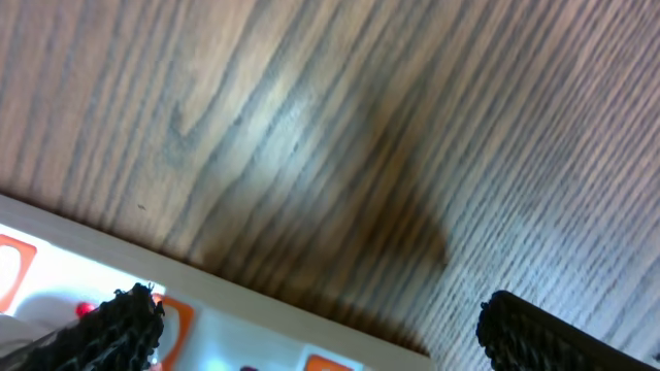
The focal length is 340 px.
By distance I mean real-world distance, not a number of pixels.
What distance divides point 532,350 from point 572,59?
0.086m

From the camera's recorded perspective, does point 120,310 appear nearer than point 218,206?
Yes

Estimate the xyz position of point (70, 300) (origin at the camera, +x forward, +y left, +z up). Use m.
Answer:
(0.103, 0.080, -0.036)

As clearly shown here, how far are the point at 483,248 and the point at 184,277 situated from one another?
0.337 ft

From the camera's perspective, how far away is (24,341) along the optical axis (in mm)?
86

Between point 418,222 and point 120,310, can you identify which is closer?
point 120,310

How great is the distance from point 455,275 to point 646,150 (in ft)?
0.234

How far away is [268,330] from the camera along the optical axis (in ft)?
0.343

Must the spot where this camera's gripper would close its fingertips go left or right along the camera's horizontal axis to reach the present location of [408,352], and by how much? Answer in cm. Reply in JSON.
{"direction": "right", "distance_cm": 2.9}

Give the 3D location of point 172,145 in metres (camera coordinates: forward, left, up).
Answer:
(0.117, 0.054, 0.013)

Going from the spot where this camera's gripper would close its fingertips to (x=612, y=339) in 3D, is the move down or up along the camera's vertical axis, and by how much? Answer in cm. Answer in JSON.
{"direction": "down", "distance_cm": 1.9}

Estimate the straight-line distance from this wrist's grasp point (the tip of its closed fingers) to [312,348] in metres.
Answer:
0.019

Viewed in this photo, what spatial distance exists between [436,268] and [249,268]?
2.63 inches

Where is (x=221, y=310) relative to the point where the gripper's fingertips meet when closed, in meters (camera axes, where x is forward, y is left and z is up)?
(0.011, 0.033, -0.005)

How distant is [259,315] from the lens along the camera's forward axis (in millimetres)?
109

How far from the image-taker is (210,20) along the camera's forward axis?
0.357 feet

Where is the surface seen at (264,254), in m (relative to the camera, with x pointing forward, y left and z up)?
(0.120, 0.022, -0.025)

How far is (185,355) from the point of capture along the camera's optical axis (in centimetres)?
10.2

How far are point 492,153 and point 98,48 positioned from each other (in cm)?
13.7

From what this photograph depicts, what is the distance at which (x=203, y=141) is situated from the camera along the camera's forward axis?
11.6 cm

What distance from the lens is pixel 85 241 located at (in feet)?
0.375

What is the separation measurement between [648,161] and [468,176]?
0.056 metres

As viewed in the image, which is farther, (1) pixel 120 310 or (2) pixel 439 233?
(2) pixel 439 233

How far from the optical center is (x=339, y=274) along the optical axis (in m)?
0.119

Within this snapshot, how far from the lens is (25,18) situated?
4.49 inches
